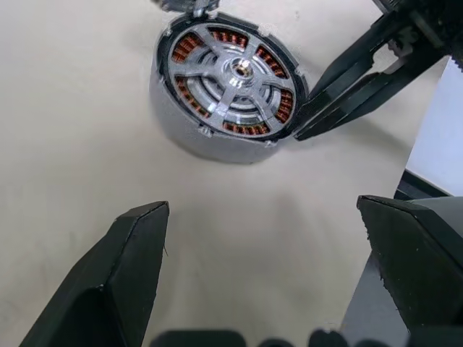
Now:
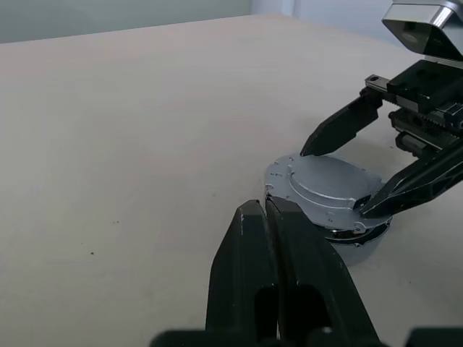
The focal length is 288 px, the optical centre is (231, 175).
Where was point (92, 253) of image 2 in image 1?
out of view
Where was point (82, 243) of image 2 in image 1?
out of view
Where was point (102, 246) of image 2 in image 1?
out of view
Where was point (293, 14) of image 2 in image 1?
out of view
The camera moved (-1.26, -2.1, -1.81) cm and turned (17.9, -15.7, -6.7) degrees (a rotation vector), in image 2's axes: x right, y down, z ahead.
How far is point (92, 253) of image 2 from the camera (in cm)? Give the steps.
In image 1: out of view, so can't triangulate
Depth ≈ 17.6 cm
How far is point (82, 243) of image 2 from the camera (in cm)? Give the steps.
In image 1: out of view, so can't triangulate
Depth ≈ 18.1 cm
